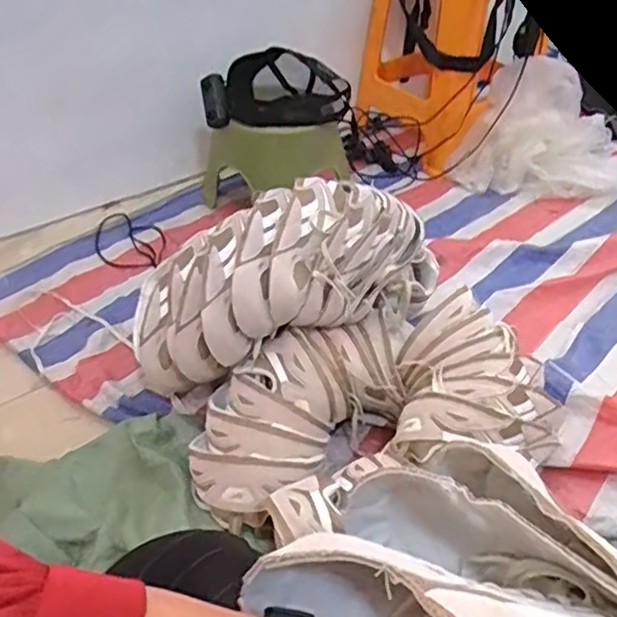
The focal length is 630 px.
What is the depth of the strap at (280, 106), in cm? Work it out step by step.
Endpoints: (200, 90), (350, 86)
Actual size ≈ 29.3 cm
Apparent size = √((350 - 200)² + (90 - 86)²) = 150 px
Depth = focal length × actual size / apparent size = 630 × 29.3 / 150 = 123.1 cm
